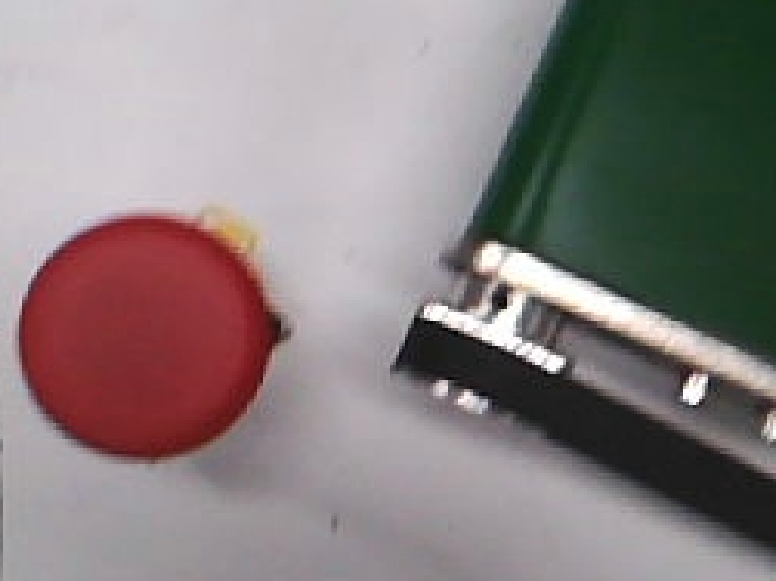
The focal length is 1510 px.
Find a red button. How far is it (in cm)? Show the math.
Location: (146, 326)
Opposite edges: (59, 249), (232, 422)
Size in pixels = sqrt((232 - 59)^2 + (422 - 249)^2) = 245 px
True size: about 3.8 cm
Distance = focal length * true size / size in pixels = 1510 * 3.8 / 245 = 23.4 cm
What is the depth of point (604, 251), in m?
0.245
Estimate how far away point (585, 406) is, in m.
0.241
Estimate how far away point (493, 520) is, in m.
0.303
